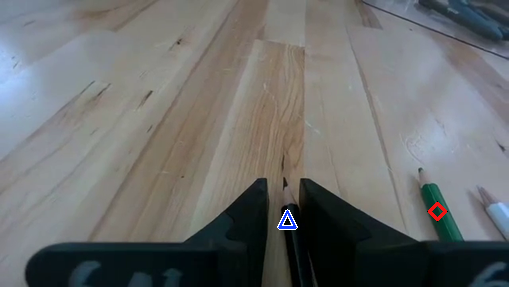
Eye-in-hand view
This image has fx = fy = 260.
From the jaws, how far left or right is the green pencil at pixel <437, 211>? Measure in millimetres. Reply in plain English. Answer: From here, 73 mm to the right.
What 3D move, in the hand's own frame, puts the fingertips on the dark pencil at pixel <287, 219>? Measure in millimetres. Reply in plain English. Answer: Looks like 2 mm to the right, 9 mm down and 7 mm back.
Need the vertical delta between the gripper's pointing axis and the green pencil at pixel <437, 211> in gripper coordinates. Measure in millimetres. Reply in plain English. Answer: Estimate: 13 mm down.
